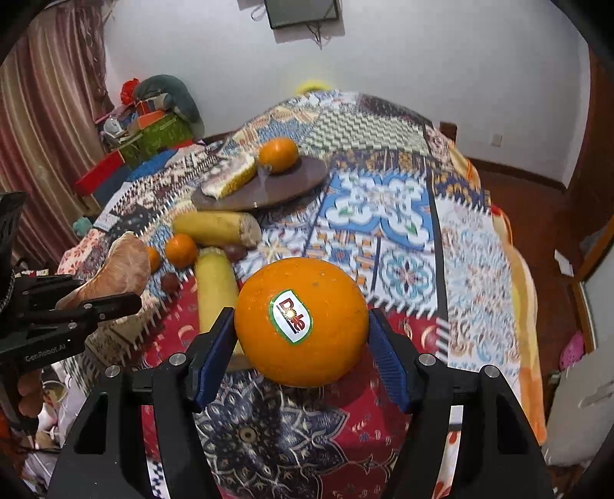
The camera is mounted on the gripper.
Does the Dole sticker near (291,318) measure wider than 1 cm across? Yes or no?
Yes

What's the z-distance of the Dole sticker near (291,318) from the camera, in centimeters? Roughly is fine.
10 cm

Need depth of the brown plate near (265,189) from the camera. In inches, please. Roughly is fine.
12 in

